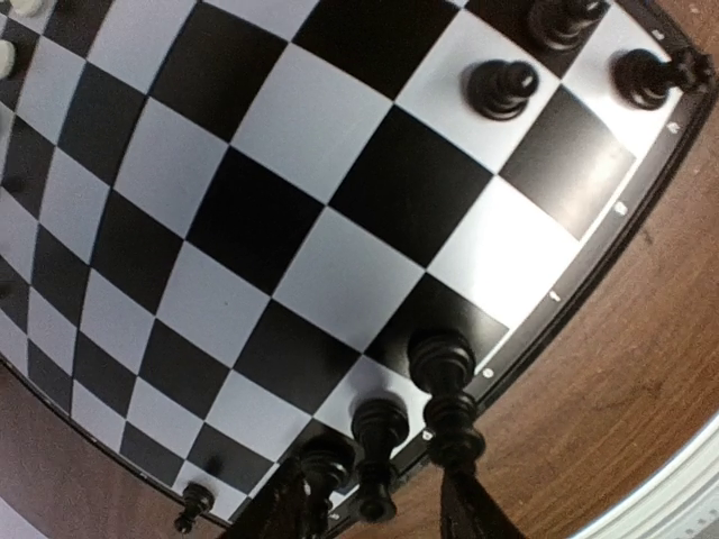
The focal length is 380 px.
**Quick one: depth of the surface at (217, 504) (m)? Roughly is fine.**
Somewhere near 0.15m.

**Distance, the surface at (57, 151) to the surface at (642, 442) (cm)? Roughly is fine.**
roughly 27cm

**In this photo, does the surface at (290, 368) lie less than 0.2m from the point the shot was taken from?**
Yes.

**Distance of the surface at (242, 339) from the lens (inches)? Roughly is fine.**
4in from the camera.

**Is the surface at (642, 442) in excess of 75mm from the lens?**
Yes.

